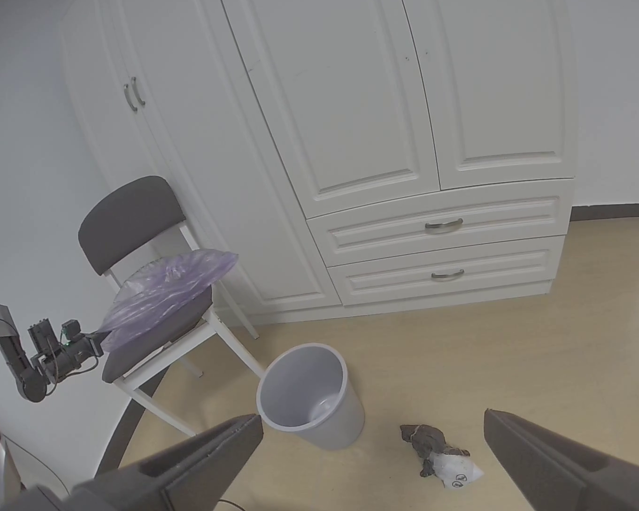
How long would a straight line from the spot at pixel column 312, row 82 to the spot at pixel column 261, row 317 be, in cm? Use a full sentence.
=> The actual distance between the spot at pixel column 312, row 82 and the spot at pixel column 261, row 317 is close to 93.0 centimeters.
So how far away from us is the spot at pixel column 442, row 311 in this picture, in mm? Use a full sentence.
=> Measured from the camera, the spot at pixel column 442, row 311 is 798 millimeters away.
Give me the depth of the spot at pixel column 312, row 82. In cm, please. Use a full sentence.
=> The spot at pixel column 312, row 82 has a depth from the camera of 54.4 centimeters.
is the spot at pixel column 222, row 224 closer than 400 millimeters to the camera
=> No.
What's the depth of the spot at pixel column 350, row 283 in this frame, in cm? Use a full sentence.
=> Looking through the camera, the spot at pixel column 350, row 283 is about 85.6 centimeters away.
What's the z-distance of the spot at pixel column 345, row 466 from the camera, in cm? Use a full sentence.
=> The spot at pixel column 345, row 466 sits 48.5 centimeters from the camera.
